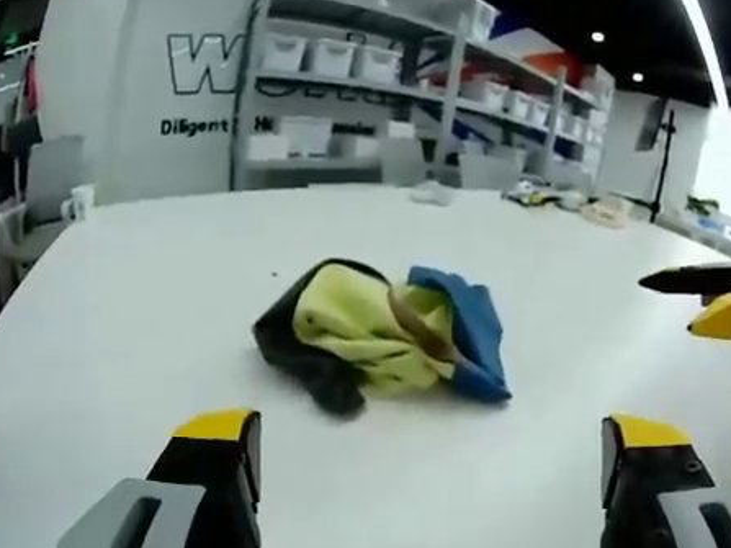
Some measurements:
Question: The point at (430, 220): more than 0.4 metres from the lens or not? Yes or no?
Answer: yes

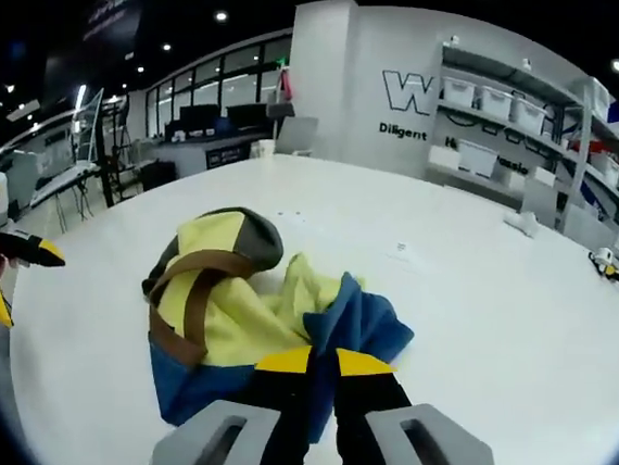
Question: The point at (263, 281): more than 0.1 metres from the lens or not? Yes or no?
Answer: yes

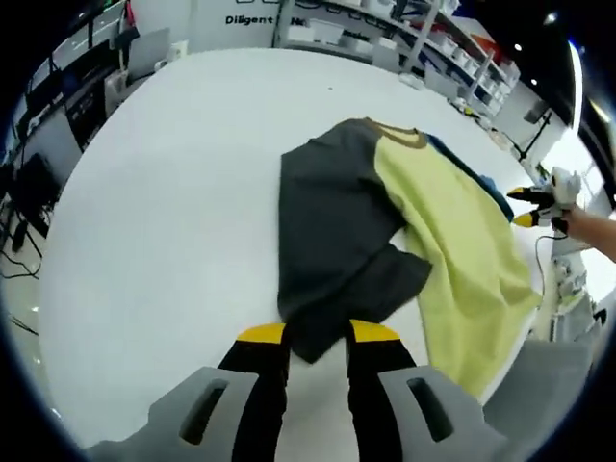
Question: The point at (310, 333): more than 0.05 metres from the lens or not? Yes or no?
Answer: yes

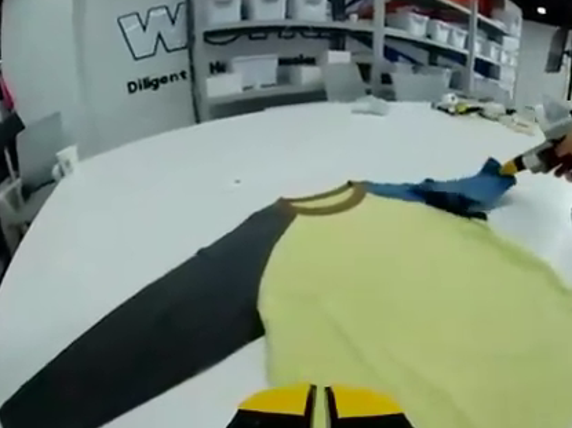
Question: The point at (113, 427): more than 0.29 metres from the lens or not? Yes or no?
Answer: no

